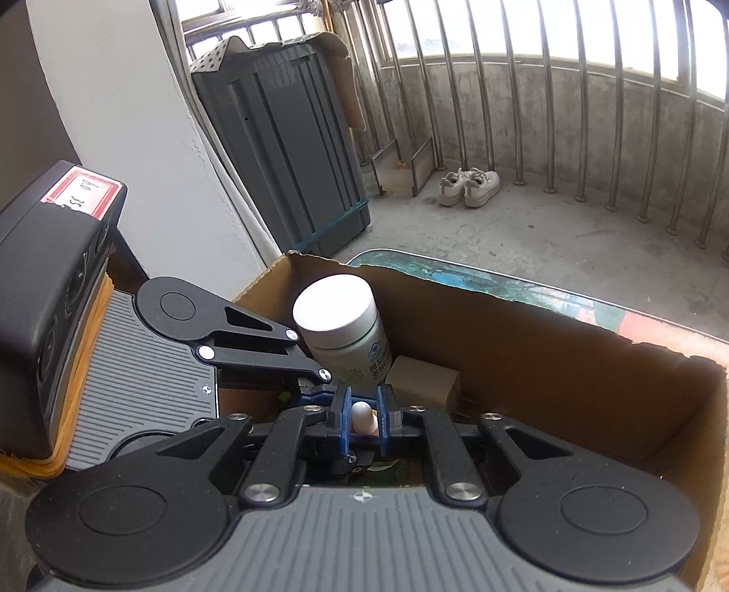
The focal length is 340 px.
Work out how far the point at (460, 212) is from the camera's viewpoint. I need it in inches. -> 53.8
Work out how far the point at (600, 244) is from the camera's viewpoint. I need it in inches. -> 42.0
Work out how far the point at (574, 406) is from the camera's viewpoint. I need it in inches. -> 6.9
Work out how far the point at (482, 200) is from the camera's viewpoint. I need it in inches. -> 53.2
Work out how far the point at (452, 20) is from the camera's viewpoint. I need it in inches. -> 45.2
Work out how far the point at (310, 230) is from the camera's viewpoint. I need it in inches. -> 44.6
